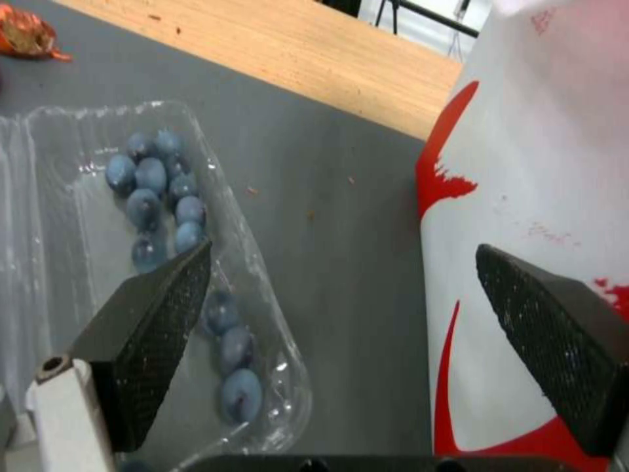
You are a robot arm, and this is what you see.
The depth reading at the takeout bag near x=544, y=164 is 136 mm.
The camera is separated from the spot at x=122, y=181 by 205 mm.
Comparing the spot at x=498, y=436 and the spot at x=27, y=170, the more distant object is the spot at x=27, y=170.
